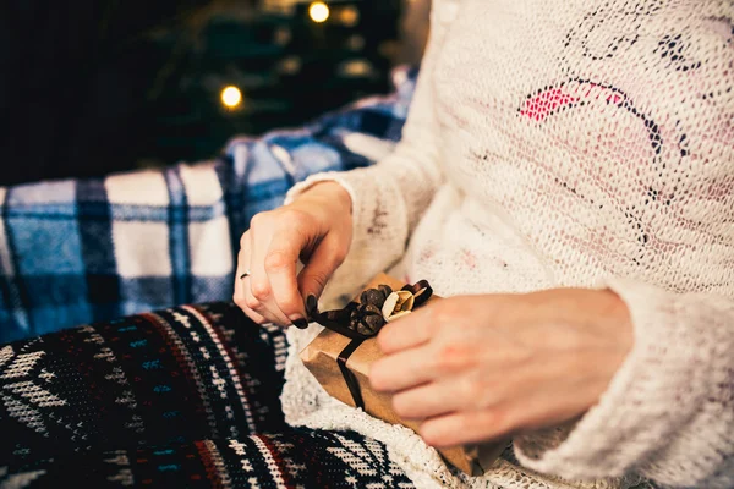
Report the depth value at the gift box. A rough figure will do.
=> approx. 17 inches
